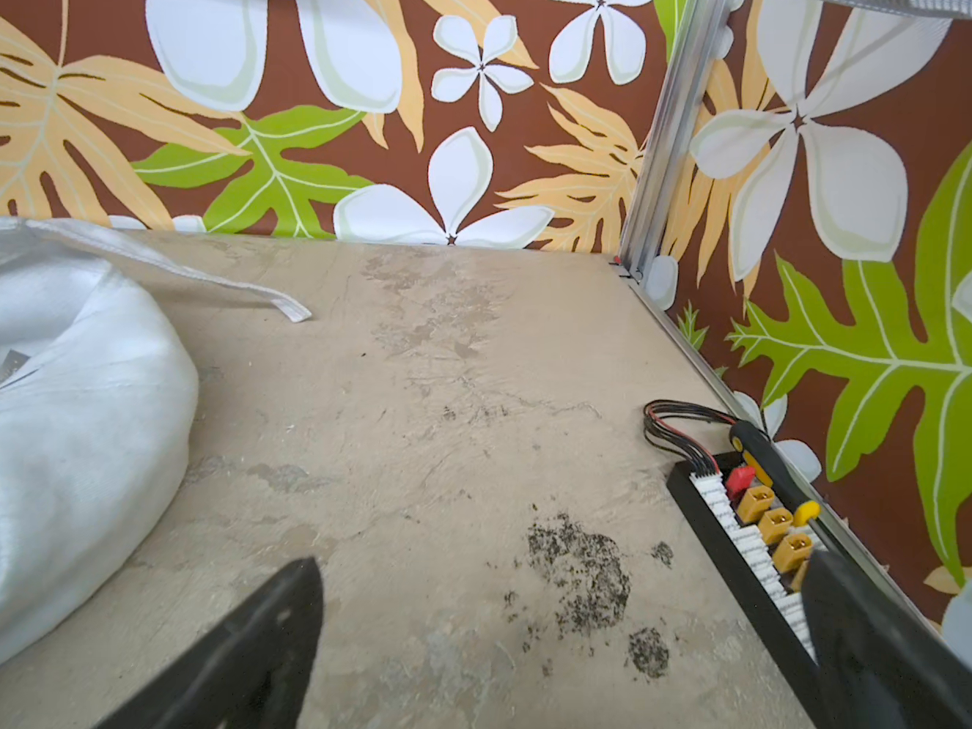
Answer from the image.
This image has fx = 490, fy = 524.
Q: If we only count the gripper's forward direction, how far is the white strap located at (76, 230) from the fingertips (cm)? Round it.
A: 17 cm
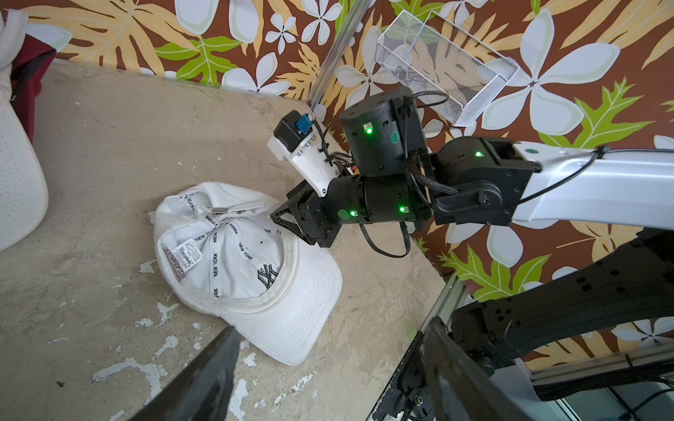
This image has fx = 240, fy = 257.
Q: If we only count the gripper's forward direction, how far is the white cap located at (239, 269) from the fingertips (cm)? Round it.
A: 21 cm
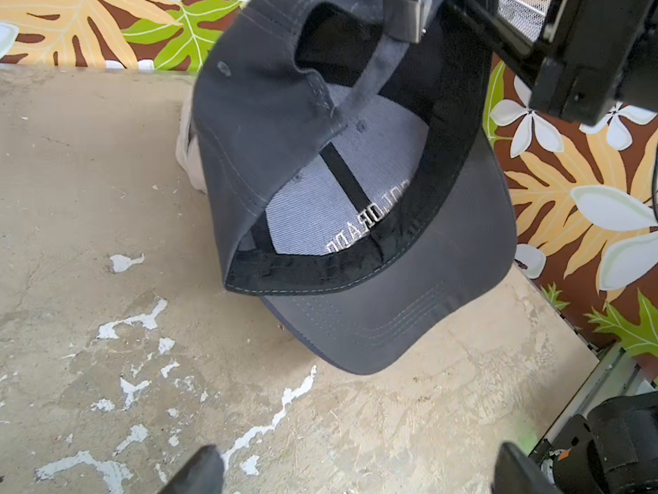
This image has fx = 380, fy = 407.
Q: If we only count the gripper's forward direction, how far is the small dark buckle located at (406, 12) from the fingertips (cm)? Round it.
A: 15 cm
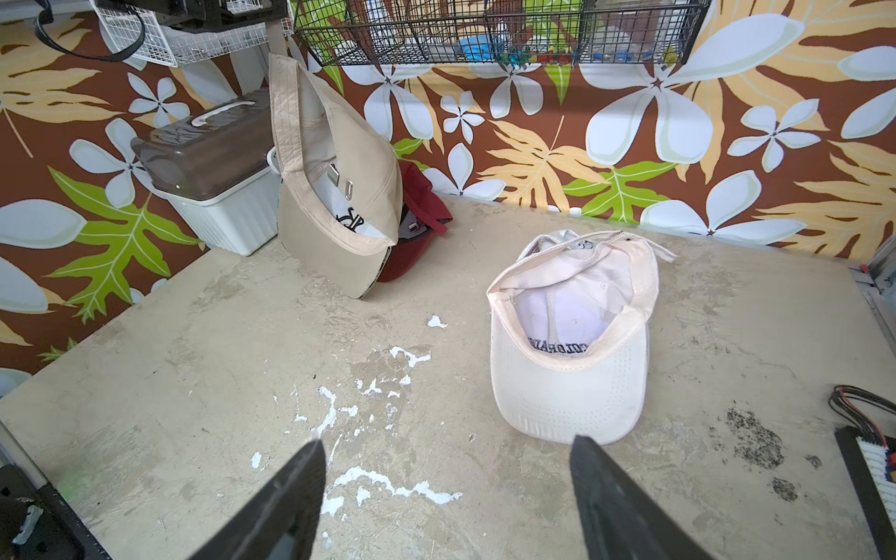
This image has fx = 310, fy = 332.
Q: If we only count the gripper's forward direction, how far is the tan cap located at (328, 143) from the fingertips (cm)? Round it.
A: 36 cm
